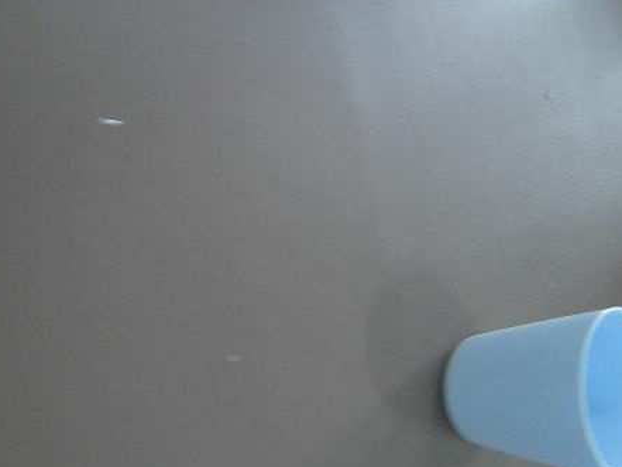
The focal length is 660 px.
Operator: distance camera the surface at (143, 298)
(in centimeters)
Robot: 25.6 cm.
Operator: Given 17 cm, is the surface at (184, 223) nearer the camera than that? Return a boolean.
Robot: False
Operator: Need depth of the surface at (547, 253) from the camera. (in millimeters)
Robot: 444 mm.
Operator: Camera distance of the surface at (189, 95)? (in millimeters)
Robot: 285 mm.
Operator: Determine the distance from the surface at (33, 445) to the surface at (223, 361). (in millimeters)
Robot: 82 mm.
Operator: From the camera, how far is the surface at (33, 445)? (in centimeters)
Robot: 22.1 cm.
